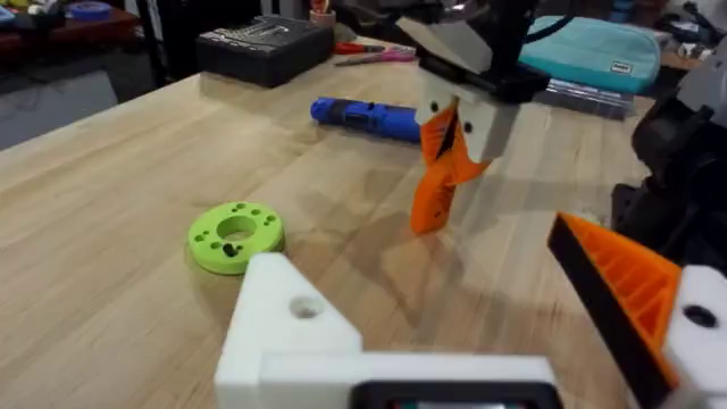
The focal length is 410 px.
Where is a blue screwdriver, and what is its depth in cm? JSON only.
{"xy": [366, 116], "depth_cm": 59.3}
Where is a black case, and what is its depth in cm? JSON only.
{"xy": [264, 48], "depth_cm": 70.4}
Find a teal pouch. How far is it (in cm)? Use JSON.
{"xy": [591, 51], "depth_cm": 72.3}
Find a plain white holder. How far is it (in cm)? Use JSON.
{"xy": [289, 330], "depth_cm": 9.6}
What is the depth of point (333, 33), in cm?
85.9
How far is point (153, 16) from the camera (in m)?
2.51
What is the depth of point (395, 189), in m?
0.51
